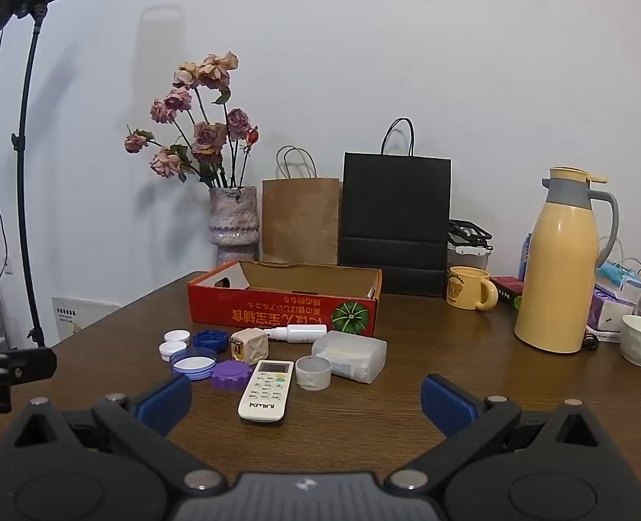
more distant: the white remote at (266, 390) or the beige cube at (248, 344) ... beige cube
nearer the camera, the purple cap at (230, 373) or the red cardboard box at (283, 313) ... purple cap
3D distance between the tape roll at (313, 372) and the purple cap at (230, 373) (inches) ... 4
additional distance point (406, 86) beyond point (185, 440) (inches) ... 21
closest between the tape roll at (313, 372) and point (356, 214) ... tape roll at (313, 372)
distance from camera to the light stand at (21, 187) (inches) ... 28
